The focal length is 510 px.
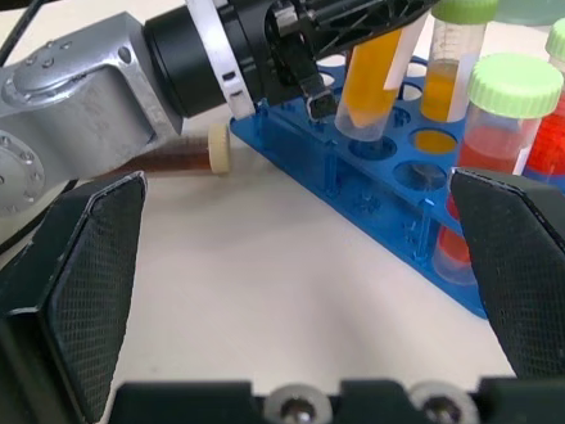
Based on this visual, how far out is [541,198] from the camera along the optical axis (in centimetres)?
8.2

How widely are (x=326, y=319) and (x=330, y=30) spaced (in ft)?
0.450

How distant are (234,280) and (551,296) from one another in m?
0.213

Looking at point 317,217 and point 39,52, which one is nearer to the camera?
point 39,52

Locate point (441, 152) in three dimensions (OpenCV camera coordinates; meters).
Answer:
(0.087, -0.033, 0.285)

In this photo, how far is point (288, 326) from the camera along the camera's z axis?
253mm

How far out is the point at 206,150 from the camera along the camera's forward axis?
13.60 inches

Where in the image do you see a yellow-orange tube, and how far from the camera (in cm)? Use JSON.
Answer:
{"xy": [365, 84], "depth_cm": 25.4}

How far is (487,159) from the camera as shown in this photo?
8.36 inches

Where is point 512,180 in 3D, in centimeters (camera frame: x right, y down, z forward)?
(4.0, -0.6, 9.0)

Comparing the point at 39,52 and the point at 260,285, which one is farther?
the point at 260,285

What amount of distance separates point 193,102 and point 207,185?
11.9 centimetres

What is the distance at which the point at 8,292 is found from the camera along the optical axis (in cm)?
6.3

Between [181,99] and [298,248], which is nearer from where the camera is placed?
[181,99]

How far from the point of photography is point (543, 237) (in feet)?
0.247

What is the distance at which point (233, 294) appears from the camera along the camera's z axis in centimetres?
26.8

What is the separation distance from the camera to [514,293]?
0.083 meters

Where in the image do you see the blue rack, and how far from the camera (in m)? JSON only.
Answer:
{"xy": [388, 166], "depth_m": 0.270}

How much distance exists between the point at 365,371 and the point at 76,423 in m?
0.181
